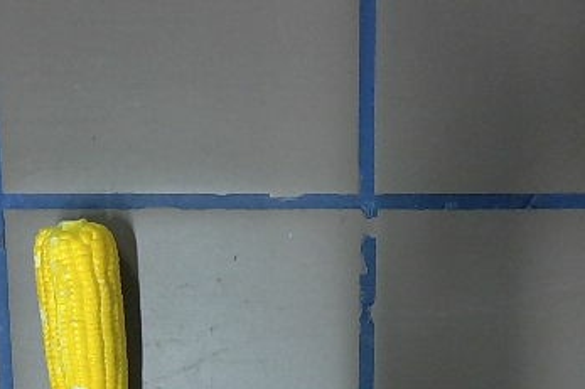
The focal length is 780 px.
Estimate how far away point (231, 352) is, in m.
0.511
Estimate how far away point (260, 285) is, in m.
0.503
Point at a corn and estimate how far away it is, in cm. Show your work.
Location: (78, 271)
Endpoints: (47, 368), (125, 359)
Size in the image = sqrt((125 - 47)^2 + (368 - 359)^2) = 79 px
Actual size: about 4.8 cm
Depth = focal length * actual size / size in the image = 780 * 4.8 / 79 = 47.4 cm
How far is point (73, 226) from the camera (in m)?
0.472
